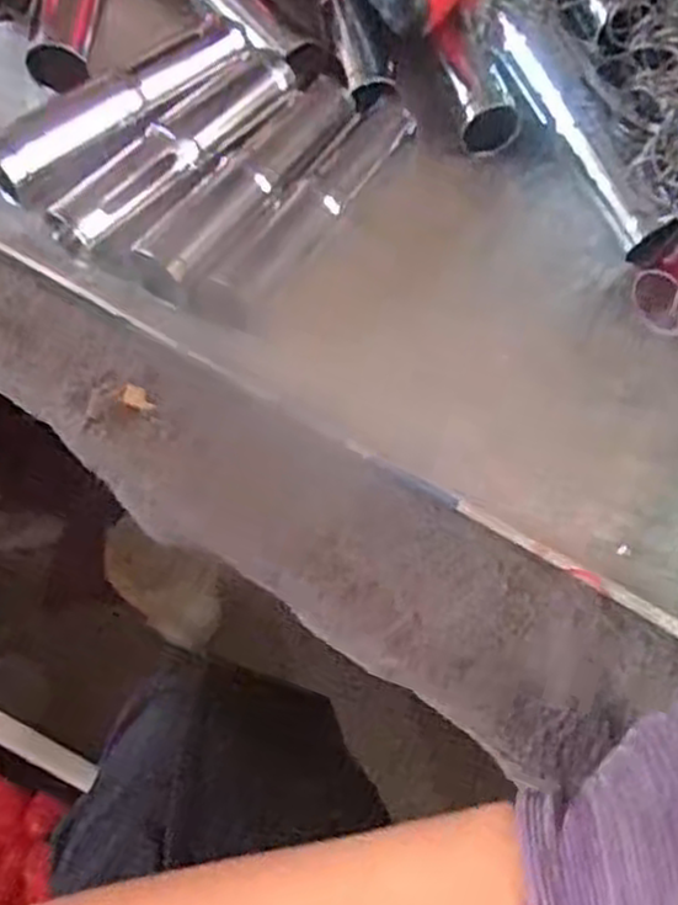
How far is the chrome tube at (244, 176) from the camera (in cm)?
38.6
